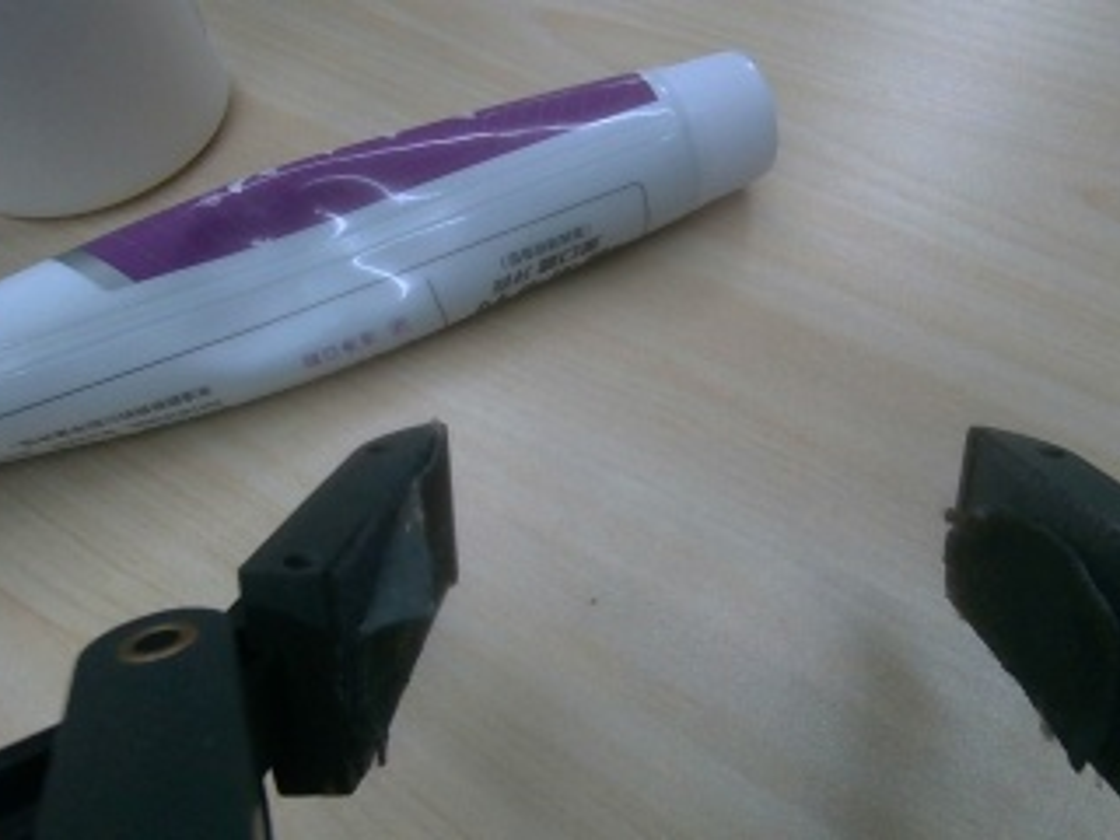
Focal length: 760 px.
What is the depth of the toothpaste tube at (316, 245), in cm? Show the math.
Real span ≈ 3.6 cm
Edge pixels: (288, 167), (358, 357)
Span in the image = √((358 − 288)² + (357 − 167)²) = 202 px
Depth = focal length × real span / span in the image = 760 × 3.6 / 202 = 13.5 cm
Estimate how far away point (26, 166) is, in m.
0.162
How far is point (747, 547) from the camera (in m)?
0.130
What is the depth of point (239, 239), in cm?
13.0
